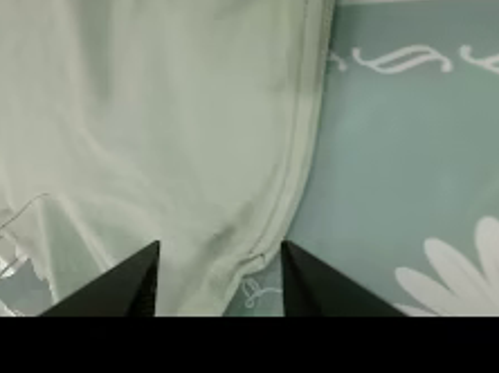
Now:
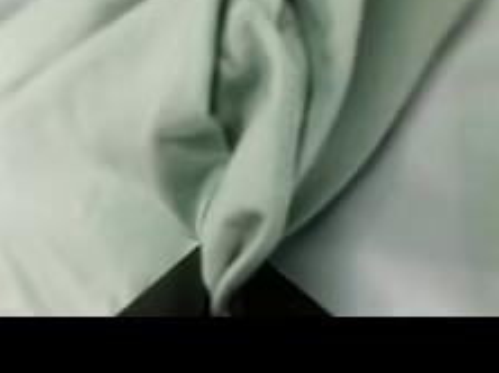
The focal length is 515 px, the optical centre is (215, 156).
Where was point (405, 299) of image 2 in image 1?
out of view
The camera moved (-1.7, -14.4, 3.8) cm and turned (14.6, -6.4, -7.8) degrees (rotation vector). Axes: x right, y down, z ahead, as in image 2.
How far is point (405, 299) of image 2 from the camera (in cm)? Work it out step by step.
Match in image 1: out of view, so can't triangulate
Depth by eye ≈ 15.1 cm
